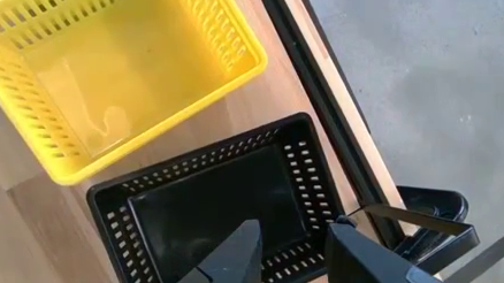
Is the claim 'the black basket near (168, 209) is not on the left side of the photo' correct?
No.
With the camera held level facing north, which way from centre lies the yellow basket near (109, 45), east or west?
West.
